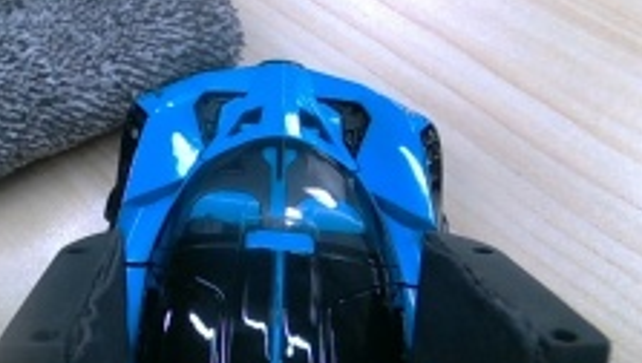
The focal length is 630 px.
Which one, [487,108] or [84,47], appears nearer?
[84,47]

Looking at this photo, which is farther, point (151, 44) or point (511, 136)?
point (511, 136)

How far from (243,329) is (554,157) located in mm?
112

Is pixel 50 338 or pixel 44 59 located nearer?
pixel 50 338

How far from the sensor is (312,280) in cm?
8.8

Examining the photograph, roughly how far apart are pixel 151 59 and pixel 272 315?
3.36 inches

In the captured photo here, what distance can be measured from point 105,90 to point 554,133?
11.4 cm

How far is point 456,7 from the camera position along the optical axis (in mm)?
198

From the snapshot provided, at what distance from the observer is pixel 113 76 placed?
0.14 meters

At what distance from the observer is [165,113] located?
4.85 inches

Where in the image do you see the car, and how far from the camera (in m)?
[277,188], 0.110 m

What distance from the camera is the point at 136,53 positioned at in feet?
0.48

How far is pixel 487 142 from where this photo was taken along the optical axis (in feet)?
0.56

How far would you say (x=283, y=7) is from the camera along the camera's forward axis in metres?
0.19

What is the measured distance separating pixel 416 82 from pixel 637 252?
6.8 cm

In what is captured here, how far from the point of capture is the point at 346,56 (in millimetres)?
182

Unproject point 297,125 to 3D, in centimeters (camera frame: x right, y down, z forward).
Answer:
(-0.5, -1.1, 12.5)

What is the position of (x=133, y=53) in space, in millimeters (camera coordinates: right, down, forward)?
(-44, -30, 146)
